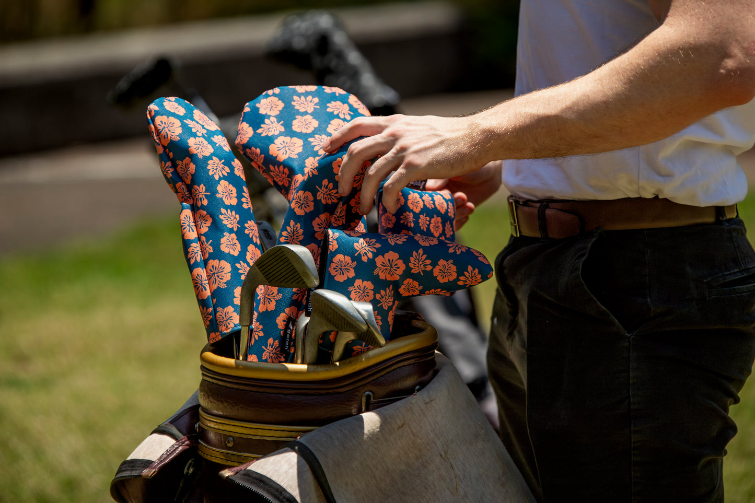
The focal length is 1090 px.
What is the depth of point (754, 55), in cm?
104.9
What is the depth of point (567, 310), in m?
1.257
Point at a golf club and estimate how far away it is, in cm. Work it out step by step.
Location: (274, 275)
Edges: (237, 357), (303, 246)
Size in the image = sqrt((303 - 237)^2 + (357 - 246)^2) = 129 px
Physical size: about 12.7 cm
Distance from the camera = focal length * physical size / size in the image = 1090 * 12.7 / 129 = 107.3 cm
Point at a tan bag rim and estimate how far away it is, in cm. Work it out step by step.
Location: (319, 370)
Edges: (206, 367), (437, 340)
Size in the image = sqrt((437 - 206)^2 + (367 - 340)^2) = 233 px
Physical size: about 23.6 cm
Distance from the camera = focal length * physical size / size in the image = 1090 * 23.6 / 233 = 110.4 cm
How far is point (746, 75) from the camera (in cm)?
105.3
